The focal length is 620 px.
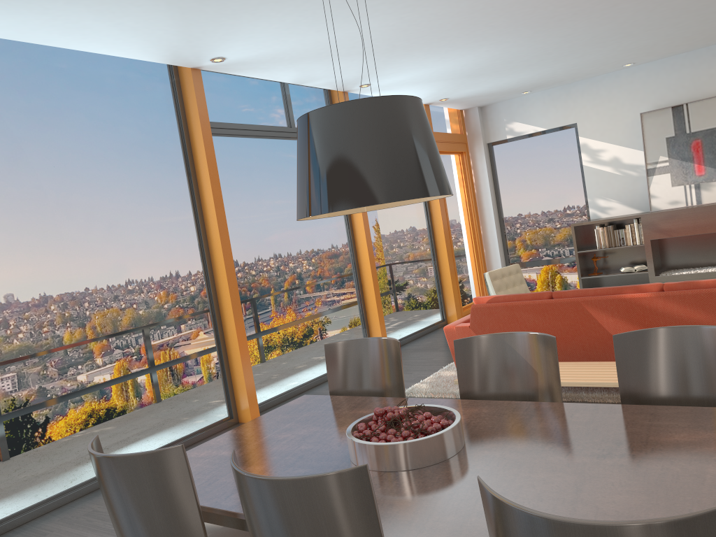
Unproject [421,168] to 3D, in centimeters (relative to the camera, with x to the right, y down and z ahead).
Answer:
(21, -31, 201)

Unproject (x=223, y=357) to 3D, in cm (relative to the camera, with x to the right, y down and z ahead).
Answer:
(-120, 84, 552)

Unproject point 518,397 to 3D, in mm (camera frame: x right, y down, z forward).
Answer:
(720, 603, 2782)

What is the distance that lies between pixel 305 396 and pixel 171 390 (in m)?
2.23

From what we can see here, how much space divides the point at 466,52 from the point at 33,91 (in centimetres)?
402

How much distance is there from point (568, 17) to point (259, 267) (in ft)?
12.1

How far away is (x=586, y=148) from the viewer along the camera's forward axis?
8943 mm

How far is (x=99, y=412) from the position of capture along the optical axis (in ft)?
15.0

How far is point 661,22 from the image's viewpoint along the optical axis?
6338 mm

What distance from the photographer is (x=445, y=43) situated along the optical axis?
230 inches

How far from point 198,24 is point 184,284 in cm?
211

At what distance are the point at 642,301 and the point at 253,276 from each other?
135 inches

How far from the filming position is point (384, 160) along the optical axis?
1964 millimetres

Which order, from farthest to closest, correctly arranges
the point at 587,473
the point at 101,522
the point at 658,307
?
the point at 658,307 > the point at 101,522 > the point at 587,473

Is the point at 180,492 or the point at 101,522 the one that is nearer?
the point at 180,492

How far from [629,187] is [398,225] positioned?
336 centimetres

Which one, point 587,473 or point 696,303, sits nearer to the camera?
point 587,473

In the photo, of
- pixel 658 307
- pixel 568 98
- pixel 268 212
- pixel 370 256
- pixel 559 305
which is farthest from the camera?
pixel 568 98

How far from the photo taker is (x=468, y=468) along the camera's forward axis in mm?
2014

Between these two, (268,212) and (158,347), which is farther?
(268,212)

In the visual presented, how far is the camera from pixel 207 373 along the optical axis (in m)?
5.40

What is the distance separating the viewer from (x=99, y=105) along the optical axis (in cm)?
481

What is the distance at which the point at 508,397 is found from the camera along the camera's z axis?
110 inches
